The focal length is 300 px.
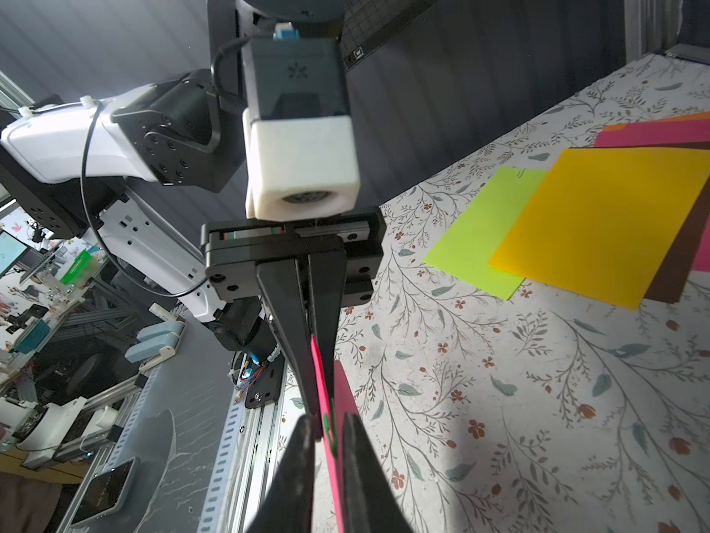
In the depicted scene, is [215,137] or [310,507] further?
[215,137]

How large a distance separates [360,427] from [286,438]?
0.397 metres

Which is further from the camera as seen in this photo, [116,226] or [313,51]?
[116,226]

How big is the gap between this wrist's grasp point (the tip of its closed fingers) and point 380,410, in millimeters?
308

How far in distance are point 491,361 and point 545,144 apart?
364 millimetres

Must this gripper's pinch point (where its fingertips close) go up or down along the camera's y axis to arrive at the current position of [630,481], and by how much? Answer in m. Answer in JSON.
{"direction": "down", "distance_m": 0.100}

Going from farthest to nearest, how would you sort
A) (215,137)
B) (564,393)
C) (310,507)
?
(564,393), (215,137), (310,507)

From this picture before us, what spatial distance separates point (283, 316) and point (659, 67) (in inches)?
26.27

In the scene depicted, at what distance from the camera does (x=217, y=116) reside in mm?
197

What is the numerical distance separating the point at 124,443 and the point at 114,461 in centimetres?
3.5

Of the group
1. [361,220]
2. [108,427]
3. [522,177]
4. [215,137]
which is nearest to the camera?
[361,220]

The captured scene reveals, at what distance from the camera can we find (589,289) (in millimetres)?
340

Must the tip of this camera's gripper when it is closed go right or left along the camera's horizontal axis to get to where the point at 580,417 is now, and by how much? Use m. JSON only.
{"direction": "right", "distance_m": 0.203}

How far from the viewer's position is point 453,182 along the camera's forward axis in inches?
22.89

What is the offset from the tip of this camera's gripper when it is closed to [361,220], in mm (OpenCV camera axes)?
(10, -74, 73)

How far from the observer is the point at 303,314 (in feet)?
0.463

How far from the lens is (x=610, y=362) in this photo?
0.293m

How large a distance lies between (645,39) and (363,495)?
0.770m

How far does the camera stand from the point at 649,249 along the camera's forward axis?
1.093ft

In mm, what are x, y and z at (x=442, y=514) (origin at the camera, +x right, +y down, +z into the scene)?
(79, 212, 285)

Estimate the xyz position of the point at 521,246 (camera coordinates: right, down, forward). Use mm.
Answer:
(217, -25, 414)

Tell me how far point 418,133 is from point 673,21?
1.297 feet

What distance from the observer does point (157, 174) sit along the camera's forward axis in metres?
0.240

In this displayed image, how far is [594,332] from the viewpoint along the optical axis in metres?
0.314

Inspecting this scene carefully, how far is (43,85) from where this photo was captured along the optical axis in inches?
20.66

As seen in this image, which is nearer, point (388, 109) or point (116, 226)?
point (116, 226)

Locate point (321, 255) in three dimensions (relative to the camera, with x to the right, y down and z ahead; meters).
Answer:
(-0.018, -0.006, 0.150)
